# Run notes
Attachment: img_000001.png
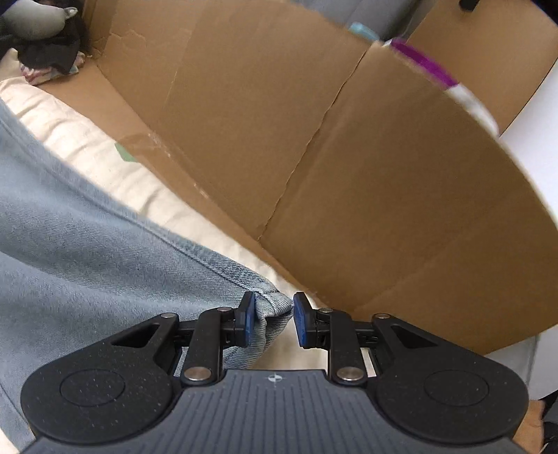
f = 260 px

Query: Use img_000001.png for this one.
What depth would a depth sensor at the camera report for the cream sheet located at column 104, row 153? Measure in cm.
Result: 21.2
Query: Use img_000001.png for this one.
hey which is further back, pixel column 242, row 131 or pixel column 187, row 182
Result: pixel column 187, row 182
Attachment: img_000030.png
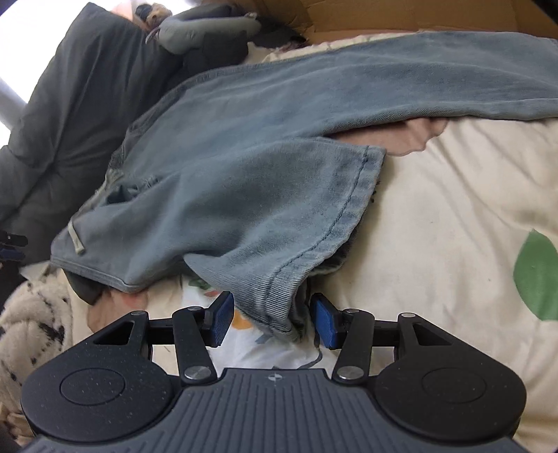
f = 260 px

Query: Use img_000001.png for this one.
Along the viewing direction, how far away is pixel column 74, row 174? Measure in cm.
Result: 15.0
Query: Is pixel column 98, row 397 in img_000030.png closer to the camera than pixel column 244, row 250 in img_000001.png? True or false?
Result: true
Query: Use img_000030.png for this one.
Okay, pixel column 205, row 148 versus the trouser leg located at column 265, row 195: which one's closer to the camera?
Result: trouser leg located at column 265, row 195
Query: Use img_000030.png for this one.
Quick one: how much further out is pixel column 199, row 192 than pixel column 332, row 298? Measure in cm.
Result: 6.4
